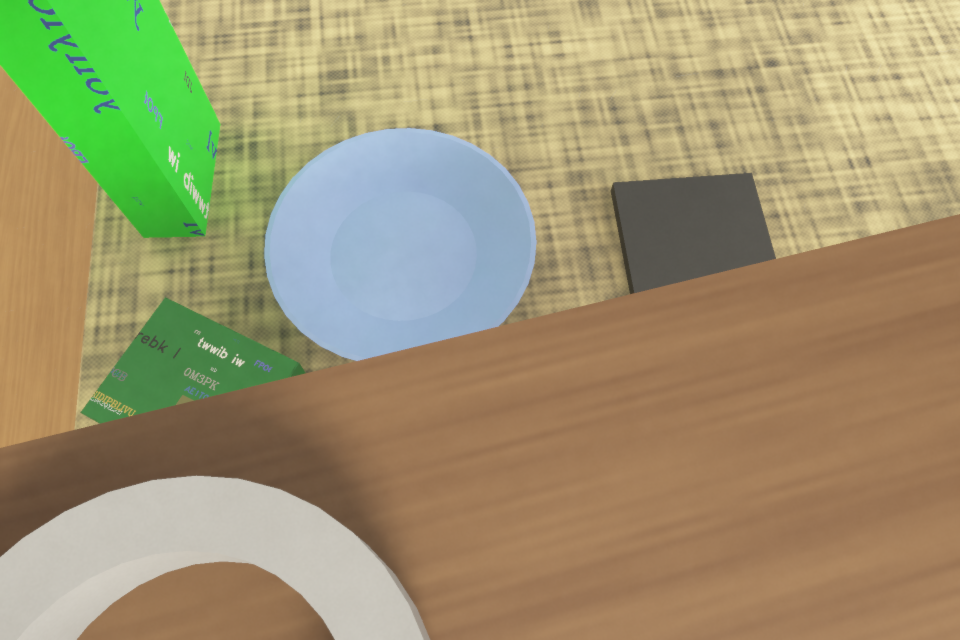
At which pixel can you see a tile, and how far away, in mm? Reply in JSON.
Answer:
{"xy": [689, 228], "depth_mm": 440}

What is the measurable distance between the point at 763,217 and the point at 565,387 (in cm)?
30.5

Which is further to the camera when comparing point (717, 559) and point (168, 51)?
point (168, 51)

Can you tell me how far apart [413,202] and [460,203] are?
1.16 inches

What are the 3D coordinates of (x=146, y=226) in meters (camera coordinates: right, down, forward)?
(-0.198, -0.055, 0.431)

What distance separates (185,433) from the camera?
0.609 feet

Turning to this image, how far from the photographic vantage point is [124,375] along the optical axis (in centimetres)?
37.9

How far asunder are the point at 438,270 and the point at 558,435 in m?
0.258

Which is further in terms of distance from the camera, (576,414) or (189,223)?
(189,223)

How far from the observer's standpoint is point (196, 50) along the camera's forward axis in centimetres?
50.3

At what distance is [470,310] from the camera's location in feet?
1.363

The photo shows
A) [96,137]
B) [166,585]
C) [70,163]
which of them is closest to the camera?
[166,585]

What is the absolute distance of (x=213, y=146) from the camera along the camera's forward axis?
46.3cm

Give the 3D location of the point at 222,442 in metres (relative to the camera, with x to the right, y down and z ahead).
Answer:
(-0.065, 0.031, 0.185)

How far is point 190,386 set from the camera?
377 millimetres

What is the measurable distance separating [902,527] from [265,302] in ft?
1.131

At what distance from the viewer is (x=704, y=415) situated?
189 mm

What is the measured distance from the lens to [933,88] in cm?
49.7
